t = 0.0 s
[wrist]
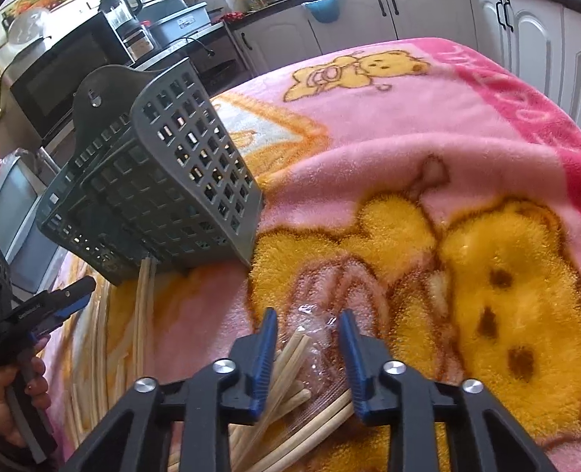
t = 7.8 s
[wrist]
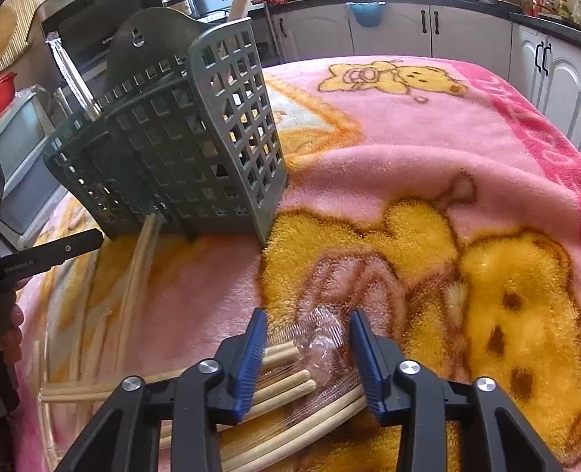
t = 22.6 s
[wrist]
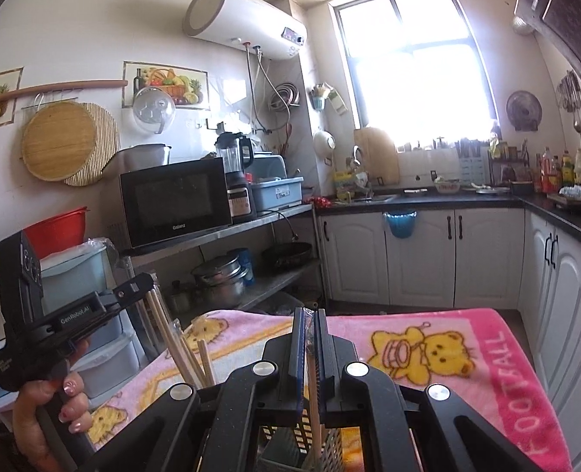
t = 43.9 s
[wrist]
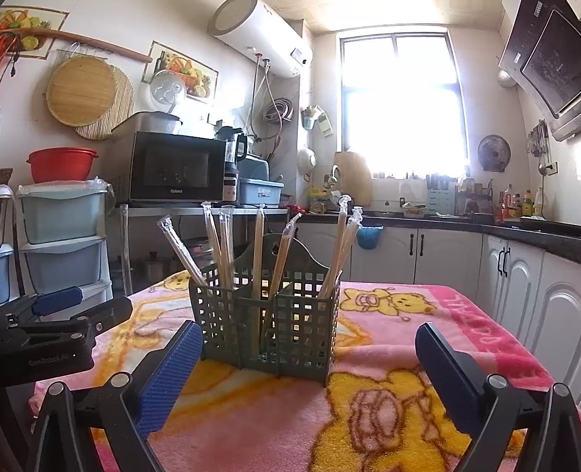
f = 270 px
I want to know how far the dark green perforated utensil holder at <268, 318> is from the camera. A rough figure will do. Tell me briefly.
About 0.28 m from the camera.
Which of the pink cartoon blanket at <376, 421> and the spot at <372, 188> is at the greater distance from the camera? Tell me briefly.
The spot at <372, 188> lies farther out.
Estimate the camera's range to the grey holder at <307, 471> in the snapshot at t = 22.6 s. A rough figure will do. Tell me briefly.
The grey holder at <307, 471> in the snapshot at t = 22.6 s sits about 0.16 m away.
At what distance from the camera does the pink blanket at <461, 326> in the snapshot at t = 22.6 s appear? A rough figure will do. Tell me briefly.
It's roughly 0.46 m from the lens.
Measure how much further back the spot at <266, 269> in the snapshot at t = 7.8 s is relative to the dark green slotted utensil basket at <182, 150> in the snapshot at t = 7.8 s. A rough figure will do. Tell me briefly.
About 0.03 m further away.
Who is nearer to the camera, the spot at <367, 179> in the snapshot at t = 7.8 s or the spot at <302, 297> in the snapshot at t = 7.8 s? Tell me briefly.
That would be the spot at <302, 297> in the snapshot at t = 7.8 s.
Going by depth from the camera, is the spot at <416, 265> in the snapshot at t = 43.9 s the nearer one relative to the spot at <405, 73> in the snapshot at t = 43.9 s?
Yes.
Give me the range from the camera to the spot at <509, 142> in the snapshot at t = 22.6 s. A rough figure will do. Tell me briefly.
I'd say 1.26 m.
